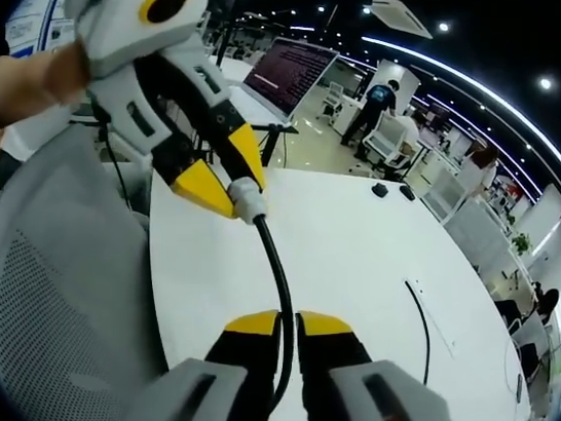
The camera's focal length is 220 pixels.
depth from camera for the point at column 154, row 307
267 mm
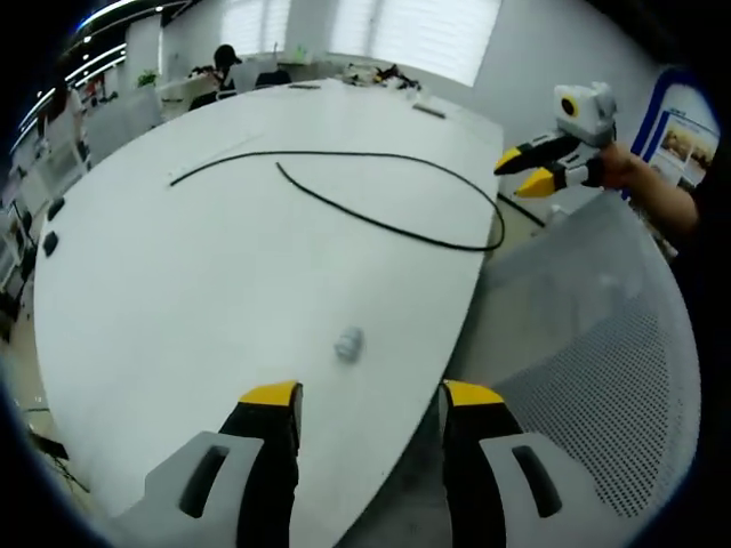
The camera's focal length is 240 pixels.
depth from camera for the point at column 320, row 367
216 mm
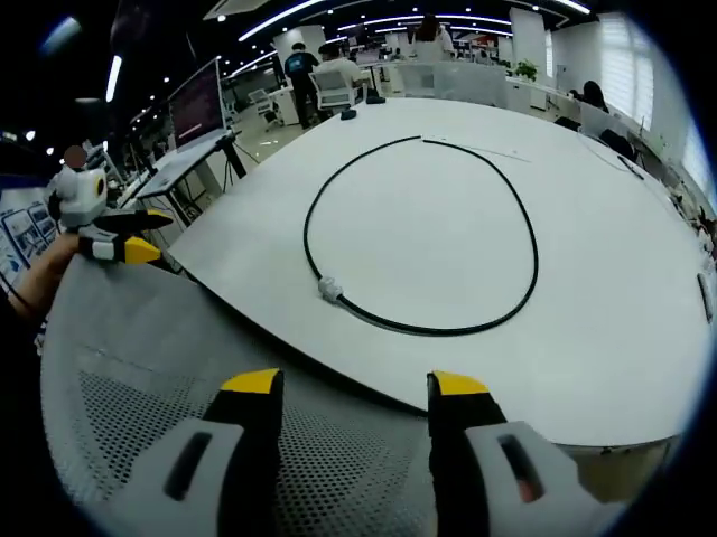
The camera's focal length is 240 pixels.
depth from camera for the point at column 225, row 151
599 mm
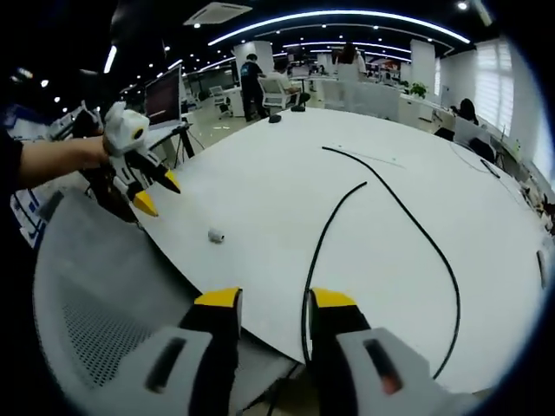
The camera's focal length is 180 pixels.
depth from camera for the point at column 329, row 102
2006 mm
